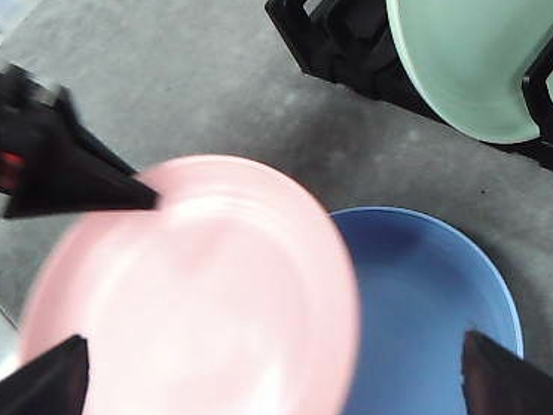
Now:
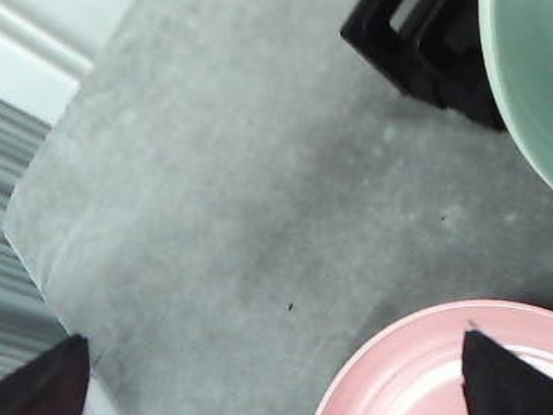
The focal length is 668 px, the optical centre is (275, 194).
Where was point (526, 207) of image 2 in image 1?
[390, 151]
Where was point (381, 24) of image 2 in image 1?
[297, 6]
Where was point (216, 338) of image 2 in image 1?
hidden
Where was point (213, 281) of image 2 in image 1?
hidden
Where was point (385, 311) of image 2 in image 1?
hidden
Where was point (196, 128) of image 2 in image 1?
[114, 92]
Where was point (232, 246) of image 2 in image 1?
hidden
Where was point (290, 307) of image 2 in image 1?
hidden
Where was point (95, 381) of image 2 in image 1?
out of view
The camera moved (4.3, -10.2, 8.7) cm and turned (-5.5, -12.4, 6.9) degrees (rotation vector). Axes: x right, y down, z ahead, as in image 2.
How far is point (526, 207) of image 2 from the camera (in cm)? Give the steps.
Match in image 1: (390, 151)
Lens distortion: small
With the camera's turn undone = (390, 151) rotated by (5.5, 12.4, -6.9) degrees = (539, 57)
Shift in y = 57 − 207 = -150 px
Pixels from centre = 57 − 194 = -137 px
Depth = (focal length × move down − pixels from centre × move ahead) ÷ shift = (668 × (-10.2) − (-137) × 8.7) ÷ (-150) = (-6813.6 − (-1191.9)) ÷ (-150) = -5621.7 ÷ (-150) = 37.5 cm
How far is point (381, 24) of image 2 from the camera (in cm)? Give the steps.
Match in image 1: (297, 6)
Lens distortion: small
With the camera's turn undone = (297, 6) rotated by (5.5, 12.4, -6.9) degrees = (419, -82)
Shift in y = -82 − 24 = -106 px
Pixels from centre = -82 − 194 = -276 px
Depth = (focal length × move down − pixels from centre × move ahead) ÷ shift = (668 × (-10.2) − (-276) × 8.7) ÷ (-106) = (-6813.6 − (-2401.2)) ÷ (-106) = -4412.4 ÷ (-106) = 41.6 cm
